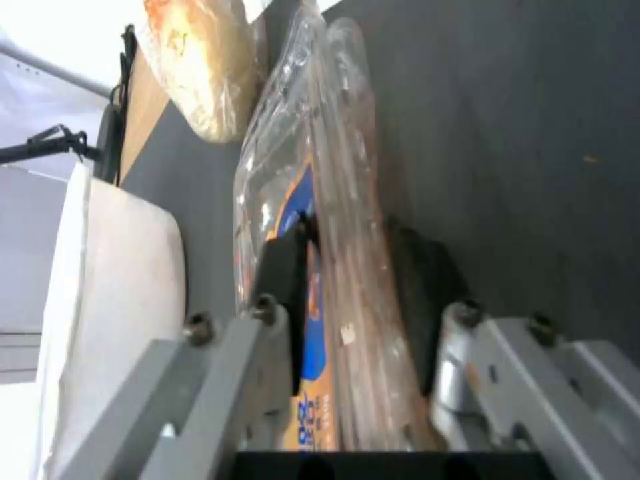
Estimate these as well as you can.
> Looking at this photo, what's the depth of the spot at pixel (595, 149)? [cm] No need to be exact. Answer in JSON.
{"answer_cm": 10}
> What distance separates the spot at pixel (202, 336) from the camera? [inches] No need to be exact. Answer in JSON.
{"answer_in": 3}
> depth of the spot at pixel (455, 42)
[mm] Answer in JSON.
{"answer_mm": 134}
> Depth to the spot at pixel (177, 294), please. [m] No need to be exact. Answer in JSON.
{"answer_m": 0.31}
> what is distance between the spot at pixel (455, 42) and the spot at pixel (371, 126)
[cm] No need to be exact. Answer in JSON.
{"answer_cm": 4}
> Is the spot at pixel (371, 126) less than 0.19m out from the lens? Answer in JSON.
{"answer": true}
